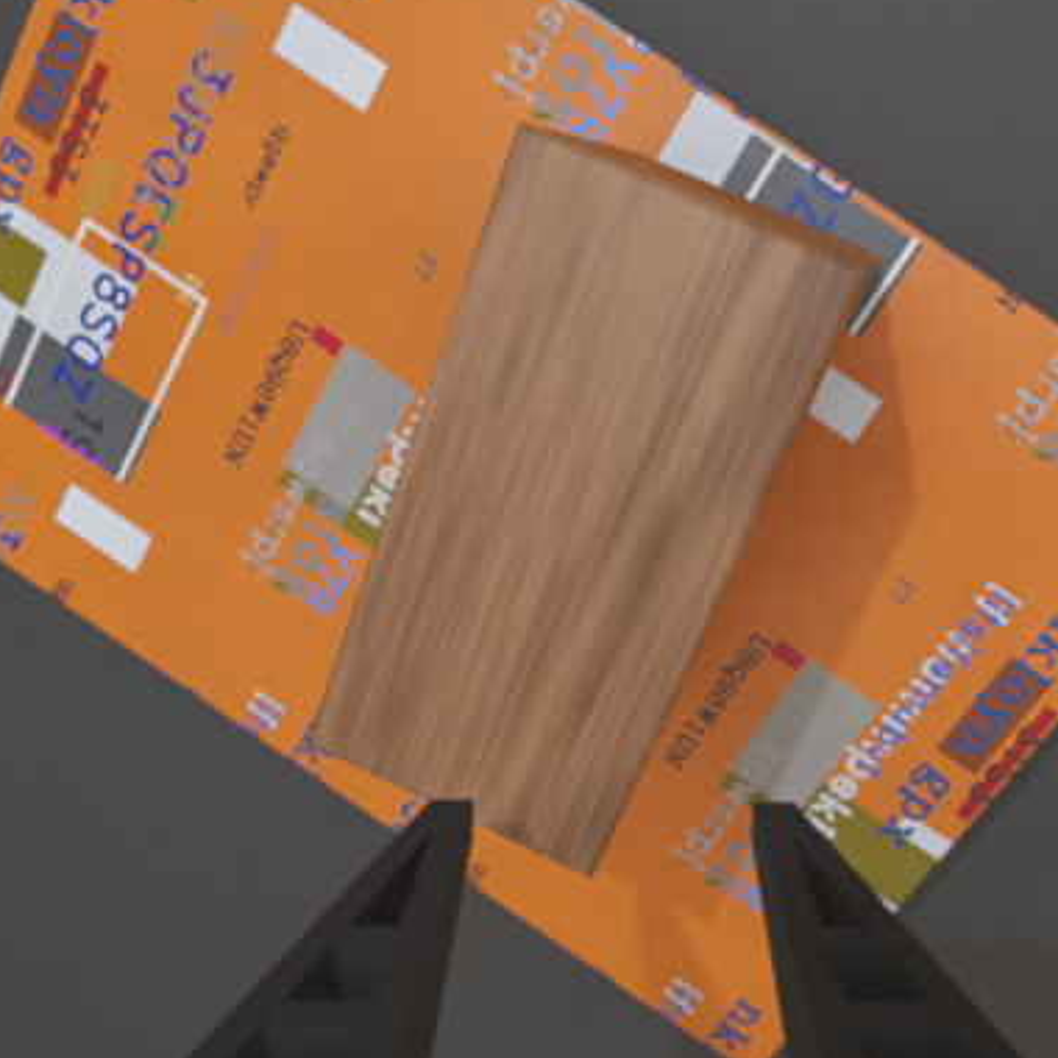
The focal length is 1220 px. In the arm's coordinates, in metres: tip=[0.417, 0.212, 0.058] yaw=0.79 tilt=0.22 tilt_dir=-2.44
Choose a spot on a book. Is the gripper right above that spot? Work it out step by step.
Book: pixel (282, 335)
Spot straight below the gripper: (634, 776)
Offset right in the picture ≈ -0.075 m
Offset up in the picture ≈ 0.043 m
Picture right, in the arm's axes = (cos(yaw), sin(yaw)) = (cos(0.79), sin(0.79)) = (0.704, 0.710)
Picture up, in the arm's axes = (-sin(yaw), cos(yaw)) = (-0.710, 0.704)
Move = offset right × picture right + offset up × picture up = -0.075 × (0.704, 0.710) + 0.043 × (-0.710, 0.704) = (-0.083, -0.023) m
New position = tip + move = (0.417, 0.212) + (-0.083, -0.023) = (0.334, 0.189) m
Length of the move = √((-0.083)² + (-0.023)²) = 0.086 m
Lined up (within 0.02 m)? 0.086 ≥ 0.02, so no
